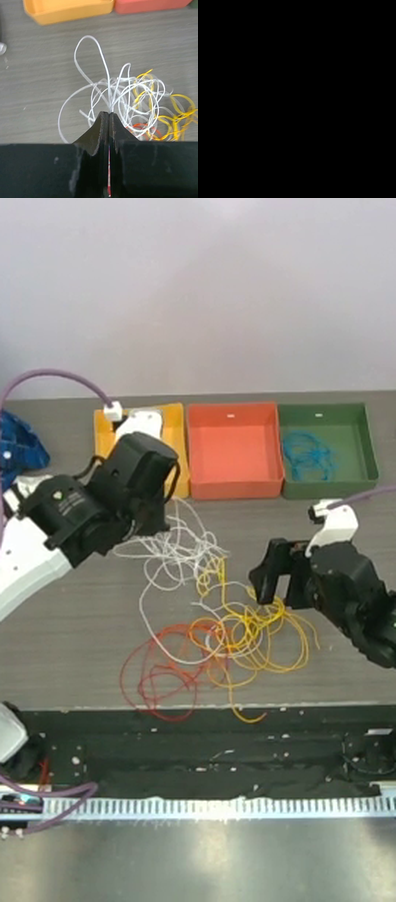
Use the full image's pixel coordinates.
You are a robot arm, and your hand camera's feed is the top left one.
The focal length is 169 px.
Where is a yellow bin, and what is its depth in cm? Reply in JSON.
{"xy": [69, 16], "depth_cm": 36.3}
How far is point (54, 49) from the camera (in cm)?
38.8
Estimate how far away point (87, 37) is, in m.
0.393
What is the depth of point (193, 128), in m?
0.417
